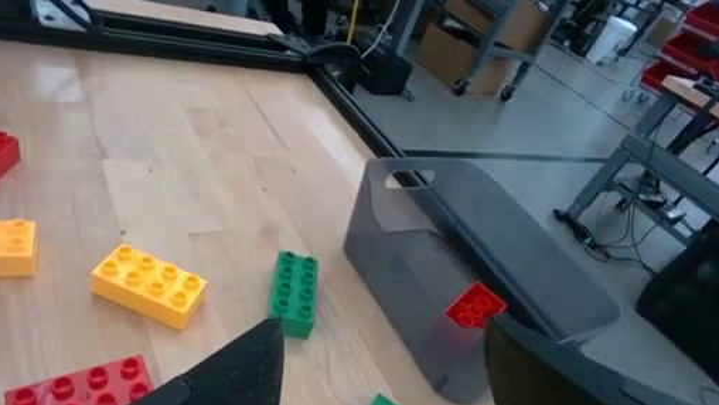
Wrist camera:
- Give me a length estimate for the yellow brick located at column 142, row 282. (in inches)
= 2.6
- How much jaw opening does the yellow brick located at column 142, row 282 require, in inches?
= 1.4
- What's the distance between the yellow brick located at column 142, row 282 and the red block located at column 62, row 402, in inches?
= 3.4
